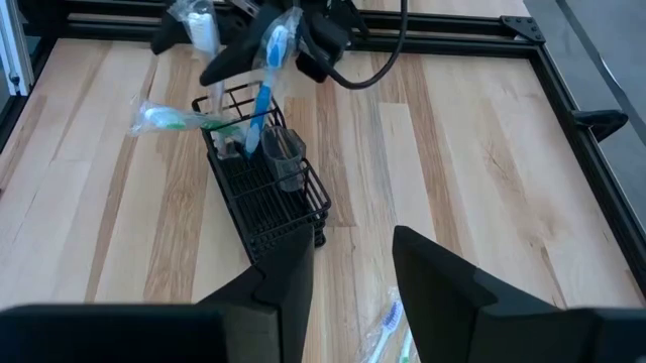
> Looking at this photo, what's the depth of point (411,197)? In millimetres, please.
About 396 mm.
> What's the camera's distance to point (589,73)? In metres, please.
Estimated at 1.93 m.
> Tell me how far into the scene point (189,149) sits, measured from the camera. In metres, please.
Roughly 0.40 m.
